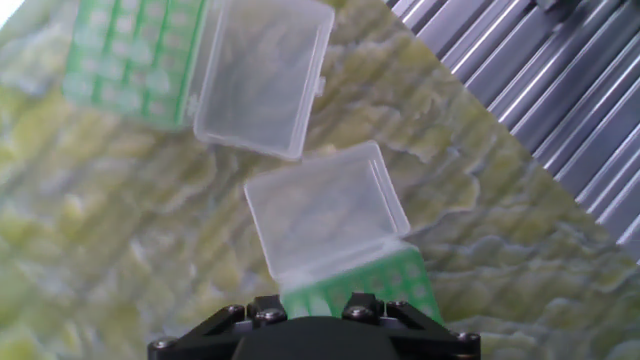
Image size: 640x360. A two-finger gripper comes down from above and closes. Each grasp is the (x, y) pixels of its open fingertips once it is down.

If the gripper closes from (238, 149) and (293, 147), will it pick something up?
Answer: No

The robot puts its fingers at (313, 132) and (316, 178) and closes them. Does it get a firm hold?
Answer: No

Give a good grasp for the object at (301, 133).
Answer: [[260, 121], [272, 175]]

